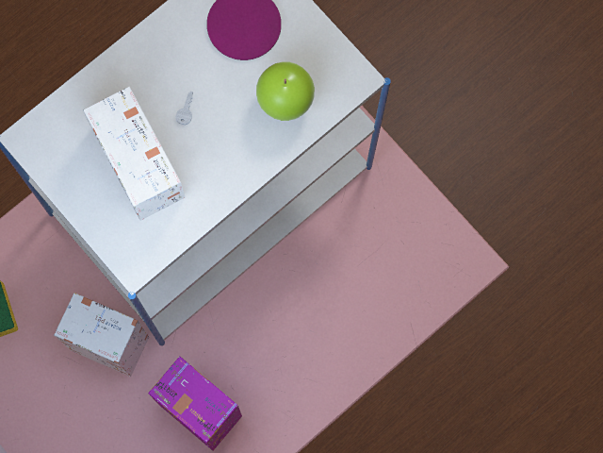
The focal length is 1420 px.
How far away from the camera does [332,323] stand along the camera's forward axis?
2015mm

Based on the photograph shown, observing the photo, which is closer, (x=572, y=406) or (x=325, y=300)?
(x=325, y=300)

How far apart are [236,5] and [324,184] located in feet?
1.372

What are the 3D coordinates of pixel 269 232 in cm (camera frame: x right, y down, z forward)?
(-4.5, 0.9, 202.9)

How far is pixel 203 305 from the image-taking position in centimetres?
200.6

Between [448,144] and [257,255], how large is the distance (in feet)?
3.372

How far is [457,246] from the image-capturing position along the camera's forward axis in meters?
2.040

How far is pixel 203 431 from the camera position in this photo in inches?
71.54

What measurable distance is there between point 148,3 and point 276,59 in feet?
4.573

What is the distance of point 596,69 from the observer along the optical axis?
2.997 metres

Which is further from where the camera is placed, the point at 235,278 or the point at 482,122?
the point at 482,122

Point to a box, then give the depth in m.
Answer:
(135, 153), 1.585 m

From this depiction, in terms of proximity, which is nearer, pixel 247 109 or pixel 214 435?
pixel 247 109

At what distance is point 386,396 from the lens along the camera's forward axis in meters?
2.844

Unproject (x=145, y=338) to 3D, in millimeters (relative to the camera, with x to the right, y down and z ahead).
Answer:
(-217, 156, 1980)

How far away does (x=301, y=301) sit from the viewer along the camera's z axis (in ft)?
6.631

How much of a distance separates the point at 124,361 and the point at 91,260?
19.3cm

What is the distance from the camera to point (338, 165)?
205.2 cm
